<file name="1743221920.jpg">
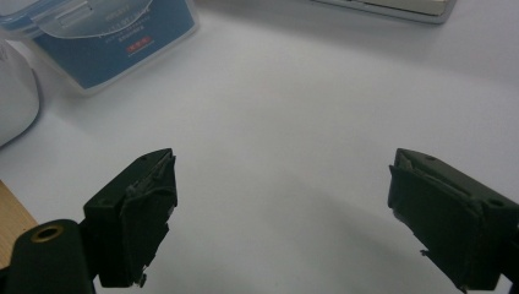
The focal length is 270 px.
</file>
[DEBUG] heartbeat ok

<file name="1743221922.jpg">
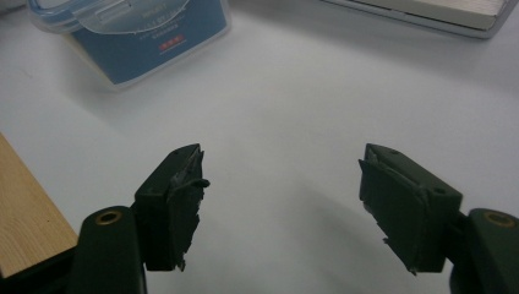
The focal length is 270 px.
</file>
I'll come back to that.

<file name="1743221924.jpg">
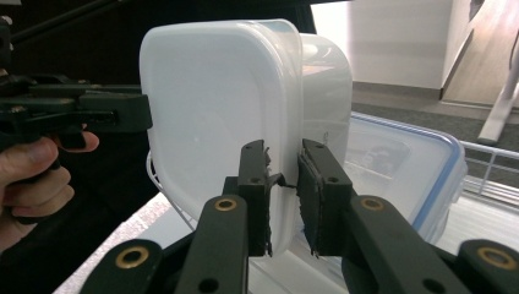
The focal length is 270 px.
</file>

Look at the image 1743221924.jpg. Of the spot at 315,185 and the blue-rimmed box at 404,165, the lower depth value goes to the spot at 315,185.
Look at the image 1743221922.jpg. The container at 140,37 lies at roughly 181 millimeters from the camera.
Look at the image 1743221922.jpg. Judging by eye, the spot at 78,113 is 202 millimeters from the camera.
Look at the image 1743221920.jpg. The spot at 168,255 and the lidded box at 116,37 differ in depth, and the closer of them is the spot at 168,255.
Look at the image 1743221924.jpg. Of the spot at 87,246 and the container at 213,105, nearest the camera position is the container at 213,105.
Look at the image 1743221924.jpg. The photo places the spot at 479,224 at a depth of 202 millimeters.
